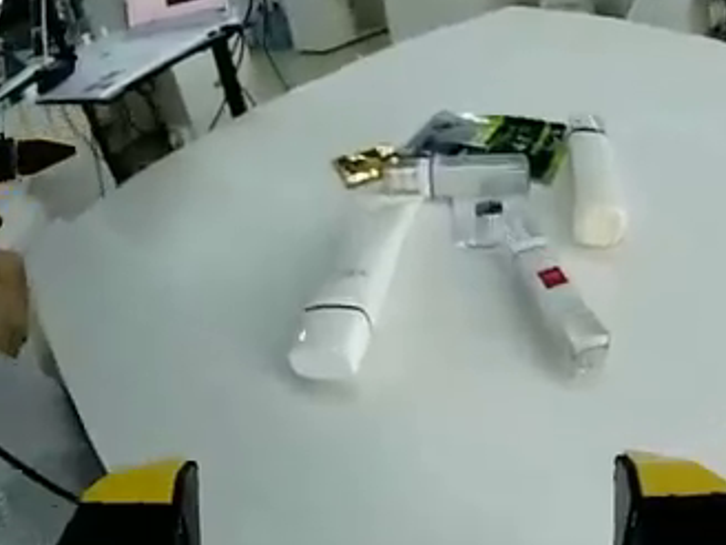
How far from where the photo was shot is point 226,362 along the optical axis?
0.976 feet

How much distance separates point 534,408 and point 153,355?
257 mm

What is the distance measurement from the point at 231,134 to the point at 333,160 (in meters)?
0.213

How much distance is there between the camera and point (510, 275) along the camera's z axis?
0.309 m

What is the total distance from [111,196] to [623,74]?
73.2 centimetres

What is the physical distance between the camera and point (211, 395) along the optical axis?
27.8 centimetres

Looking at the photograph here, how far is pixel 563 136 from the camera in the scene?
0.441m

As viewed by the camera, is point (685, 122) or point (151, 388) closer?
point (151, 388)

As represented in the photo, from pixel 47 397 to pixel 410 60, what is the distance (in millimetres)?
695

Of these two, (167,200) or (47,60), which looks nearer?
(167,200)

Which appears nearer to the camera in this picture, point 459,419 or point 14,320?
point 459,419

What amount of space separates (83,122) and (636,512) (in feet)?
6.376

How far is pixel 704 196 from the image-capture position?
0.330m

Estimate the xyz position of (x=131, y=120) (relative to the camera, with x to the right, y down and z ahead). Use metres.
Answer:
(-1.238, -0.783, 2.174)

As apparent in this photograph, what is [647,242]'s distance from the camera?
0.303 metres

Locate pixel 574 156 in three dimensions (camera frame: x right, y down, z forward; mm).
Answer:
(173, -96, 349)

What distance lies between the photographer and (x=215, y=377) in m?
0.289

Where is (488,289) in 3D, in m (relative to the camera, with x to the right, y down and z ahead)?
(0.083, 0.011, 0.303)

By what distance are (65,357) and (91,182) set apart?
150.8cm

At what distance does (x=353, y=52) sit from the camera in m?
3.512

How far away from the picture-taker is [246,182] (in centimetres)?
48.3

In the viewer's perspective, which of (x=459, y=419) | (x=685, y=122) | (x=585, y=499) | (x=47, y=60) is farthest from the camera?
(x=47, y=60)

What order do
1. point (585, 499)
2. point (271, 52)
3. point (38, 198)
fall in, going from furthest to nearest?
point (271, 52)
point (38, 198)
point (585, 499)
